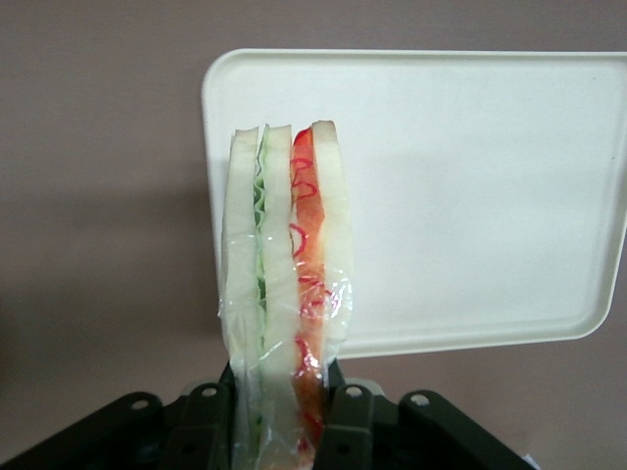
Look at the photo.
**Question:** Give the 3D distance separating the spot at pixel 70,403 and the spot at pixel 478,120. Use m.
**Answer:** about 0.451 m

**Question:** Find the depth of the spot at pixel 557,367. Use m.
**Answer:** about 0.402 m

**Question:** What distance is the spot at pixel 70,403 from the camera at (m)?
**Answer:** about 0.353 m

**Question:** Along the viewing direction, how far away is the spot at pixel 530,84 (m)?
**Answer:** about 0.322 m

